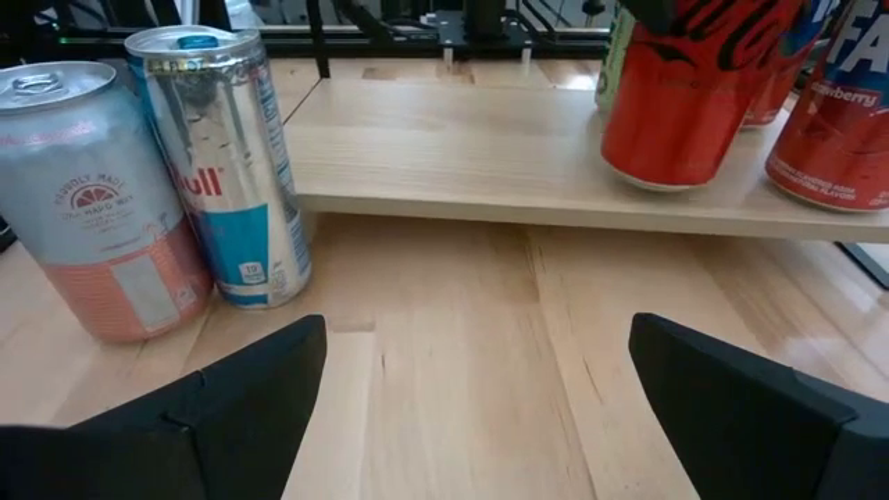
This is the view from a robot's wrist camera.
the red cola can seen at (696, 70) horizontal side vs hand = right
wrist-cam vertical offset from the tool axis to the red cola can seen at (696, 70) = up: 6.3 cm
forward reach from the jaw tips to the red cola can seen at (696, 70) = 12.9 cm
